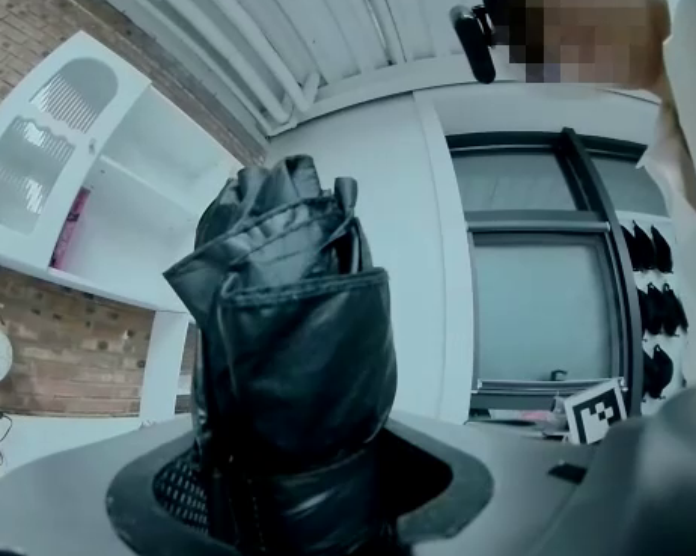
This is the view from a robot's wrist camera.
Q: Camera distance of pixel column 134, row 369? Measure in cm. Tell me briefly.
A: About 61.5 centimeters.
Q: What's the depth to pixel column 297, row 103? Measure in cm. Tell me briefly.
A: 116.4 centimeters from the camera.
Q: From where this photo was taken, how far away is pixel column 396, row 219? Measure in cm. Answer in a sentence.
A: I'd estimate 102.1 centimeters.
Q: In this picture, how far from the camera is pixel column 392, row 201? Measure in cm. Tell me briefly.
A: About 106.0 centimeters.
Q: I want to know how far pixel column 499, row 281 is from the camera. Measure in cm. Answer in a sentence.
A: That's 114.2 centimeters.
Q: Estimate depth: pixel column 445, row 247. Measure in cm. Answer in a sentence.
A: I'd estimate 90.3 centimeters.
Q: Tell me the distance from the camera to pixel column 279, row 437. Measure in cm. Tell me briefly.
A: Roughly 6.8 centimeters from the viewpoint.
